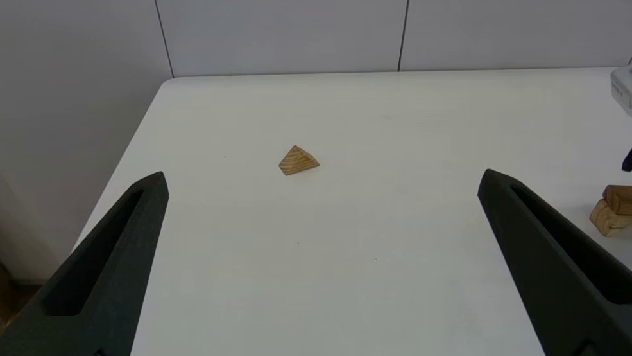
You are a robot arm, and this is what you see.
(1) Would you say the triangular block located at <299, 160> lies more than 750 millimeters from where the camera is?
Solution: No.
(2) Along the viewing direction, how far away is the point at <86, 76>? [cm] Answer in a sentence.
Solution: In camera coordinates, the point at <86, 76> has a depth of 73.1 centimeters.
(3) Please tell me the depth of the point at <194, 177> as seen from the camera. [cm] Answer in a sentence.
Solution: The camera sees the point at <194, 177> at a depth of 50.7 centimeters.
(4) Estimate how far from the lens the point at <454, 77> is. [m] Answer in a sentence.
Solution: Relative to the camera, the point at <454, 77> sits at a depth of 0.732 meters.
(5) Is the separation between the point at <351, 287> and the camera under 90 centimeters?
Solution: Yes.
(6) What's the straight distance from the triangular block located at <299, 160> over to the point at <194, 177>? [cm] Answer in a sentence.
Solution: Measured point to point, the triangular block located at <299, 160> and the point at <194, 177> are 13.3 centimeters apart.
